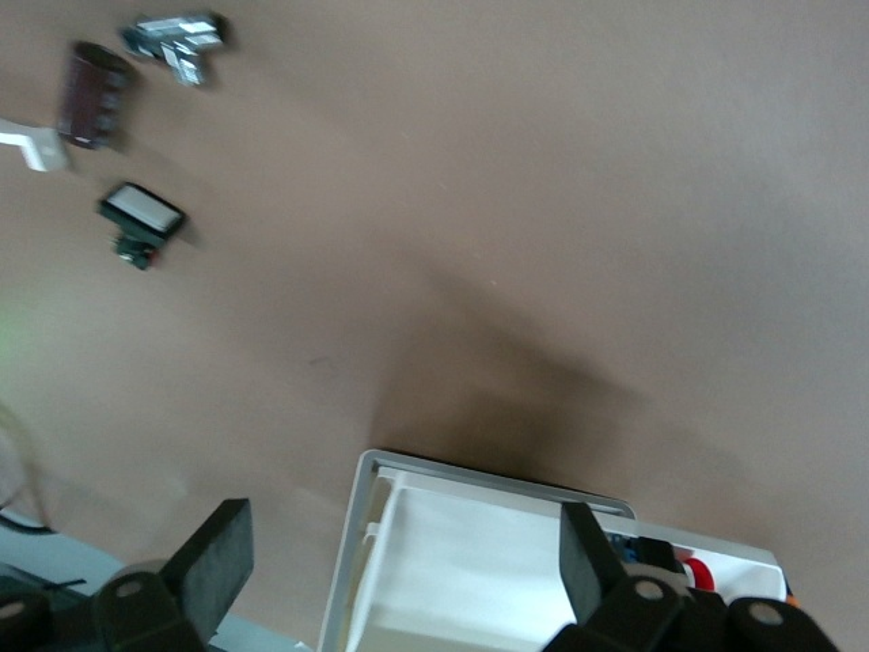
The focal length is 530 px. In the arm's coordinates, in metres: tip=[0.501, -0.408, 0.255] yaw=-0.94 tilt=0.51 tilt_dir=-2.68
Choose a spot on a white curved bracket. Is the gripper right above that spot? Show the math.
White curved bracket: pixel (41, 143)
Spot straight below the gripper: (456, 216)
Offset right in the picture: about -0.290 m
Offset up in the picture: about 0.054 m
Picture right, in the arm's axes = (cos(yaw), sin(yaw)) = (cos(-0.94), sin(-0.94)) = (0.590, -0.808)
Picture up, in the arm's axes = (-sin(yaw), cos(yaw)) = (0.808, 0.590)
Move = offset right * picture right + offset up * picture up = -0.290 * (0.590, -0.808) + 0.054 * (0.808, 0.590) = (-0.127, 0.266) m
Goal = tip + move = (0.501, -0.408) + (-0.127, 0.266) = (0.374, -0.142) m
Length of the move = sqrt((-0.127)^2 + 0.266^2) = 0.295 m
Lined up (within 0.02 m)? 0.295 >= 0.02, so no
